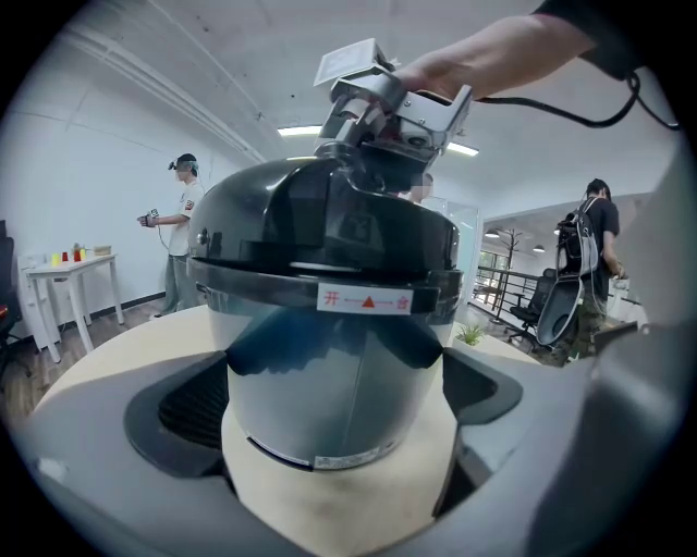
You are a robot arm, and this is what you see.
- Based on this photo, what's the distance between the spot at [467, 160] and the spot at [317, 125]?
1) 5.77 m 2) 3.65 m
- 2
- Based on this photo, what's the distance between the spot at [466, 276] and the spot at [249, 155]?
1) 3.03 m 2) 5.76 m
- 2
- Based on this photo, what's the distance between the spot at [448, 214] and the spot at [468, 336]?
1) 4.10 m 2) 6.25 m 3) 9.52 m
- 1
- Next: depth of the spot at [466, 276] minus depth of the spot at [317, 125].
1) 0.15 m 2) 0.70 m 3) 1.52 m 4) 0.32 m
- 3
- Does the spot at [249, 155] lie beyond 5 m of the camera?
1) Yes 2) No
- 2
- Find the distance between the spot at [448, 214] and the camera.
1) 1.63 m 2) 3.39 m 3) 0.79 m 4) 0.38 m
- 2
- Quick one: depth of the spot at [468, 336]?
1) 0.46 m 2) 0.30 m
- 2
